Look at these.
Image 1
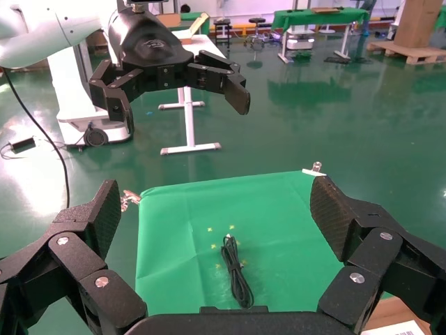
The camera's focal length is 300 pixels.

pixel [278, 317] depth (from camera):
7.3 centimeters
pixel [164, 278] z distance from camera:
67.3 centimeters
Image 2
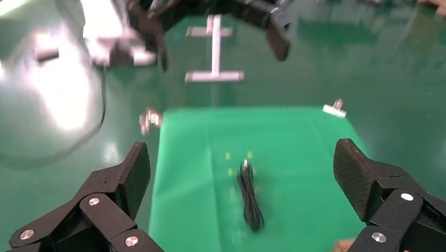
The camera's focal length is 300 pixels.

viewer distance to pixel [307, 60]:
119.5 centimeters
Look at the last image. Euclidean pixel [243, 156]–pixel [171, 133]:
19.2 centimeters
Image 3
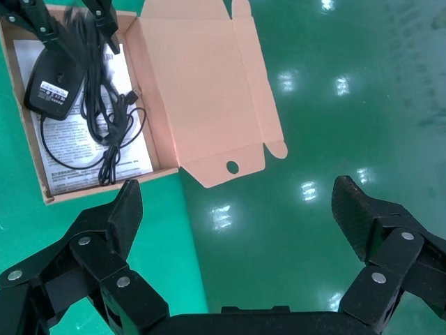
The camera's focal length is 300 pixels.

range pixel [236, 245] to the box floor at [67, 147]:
31.6 centimeters
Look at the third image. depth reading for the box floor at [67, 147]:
41.1 centimeters
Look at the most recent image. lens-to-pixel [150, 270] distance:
44.7 centimeters
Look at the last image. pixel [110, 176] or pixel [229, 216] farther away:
pixel [229, 216]
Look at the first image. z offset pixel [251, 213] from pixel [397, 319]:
26.2 centimeters
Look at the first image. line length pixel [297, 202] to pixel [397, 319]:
37.9 centimeters
